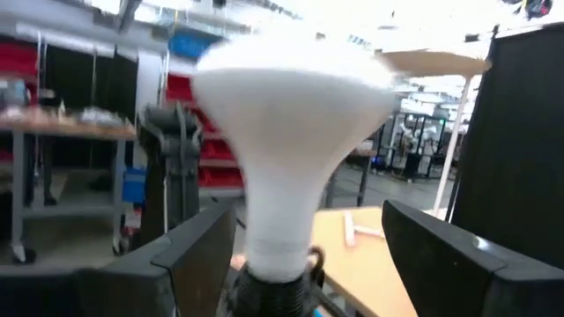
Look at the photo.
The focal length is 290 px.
> Find the depth of the black socket seen at <268, 295>.
Relative to the camera, the black socket seen at <268, 295> sits at a depth of 13 centimetres.
> How far from the camera would you say the surface at <9, 123> is?
In camera coordinates, the surface at <9, 123> has a depth of 172 centimetres.
> How much is the distance from the surface at <419, 158> to the black socket seen at <268, 295>?
The surface at <419, 158> and the black socket seen at <268, 295> sit about 657 centimetres from each other.
> Answer this for the image: the surface at <461, 181> closer to the camera than the surface at <471, 71>? Write 1 for yes and 0 for no.
0
> Could you tell me how far apart the surface at <386, 220> and the surface at <84, 129> really are?
A string stretched from the surface at <386, 220> to the surface at <84, 129> would measure 225 centimetres.
